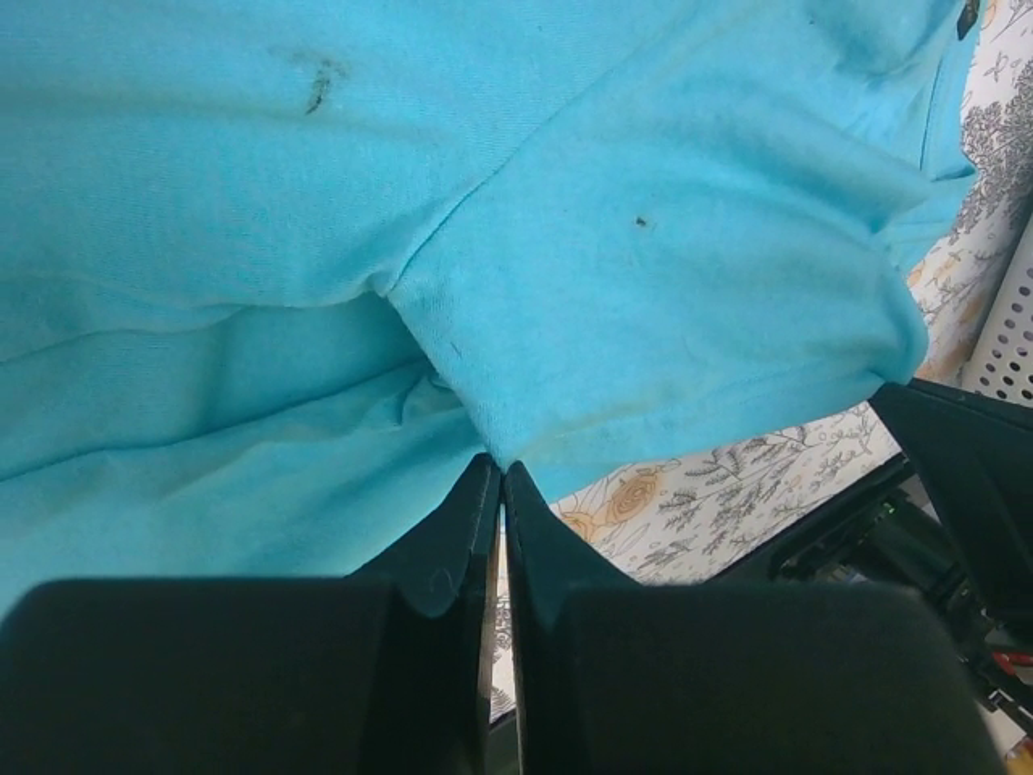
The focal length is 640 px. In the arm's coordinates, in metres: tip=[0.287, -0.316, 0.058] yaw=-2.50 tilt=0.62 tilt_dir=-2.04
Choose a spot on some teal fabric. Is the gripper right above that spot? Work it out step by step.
Teal fabric: at (331, 249)
Spot straight below the gripper: (435, 402)
Gap right in the picture ~ -0.024 m
Gap up in the picture ~ 0.052 m
Picture right, in the arm's axes = (cos(yaw), sin(yaw)) = (cos(-2.50), sin(-2.50)) = (-0.801, -0.598)
Picture up, in the arm's axes = (-sin(yaw), cos(yaw)) = (0.598, -0.801)
Move = gap right * picture right + gap up * picture up = -0.024 * (-0.801, -0.598) + 0.052 * (0.598, -0.801) = (0.050, -0.027) m
New position = tip + move = (0.287, -0.316) + (0.050, -0.027) = (0.337, -0.343) m
Length of the move = sqrt(0.050**2 + (-0.027)**2) = 0.057 m
Lined up (within 0.02 m)? 0.057 >= 0.02, so no
